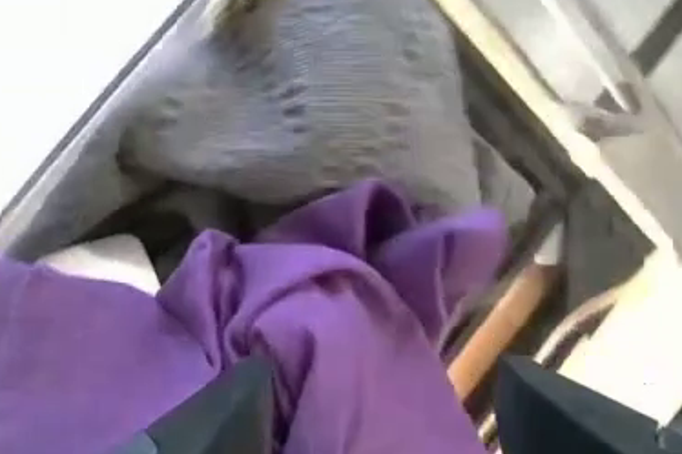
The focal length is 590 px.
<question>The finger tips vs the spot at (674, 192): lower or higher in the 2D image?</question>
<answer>lower</answer>
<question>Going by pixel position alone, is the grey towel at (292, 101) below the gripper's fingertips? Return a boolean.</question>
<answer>false</answer>
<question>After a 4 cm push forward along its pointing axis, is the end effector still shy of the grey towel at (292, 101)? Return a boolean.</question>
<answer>true</answer>
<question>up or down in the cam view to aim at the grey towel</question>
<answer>up</answer>
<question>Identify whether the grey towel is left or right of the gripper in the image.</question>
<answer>left</answer>
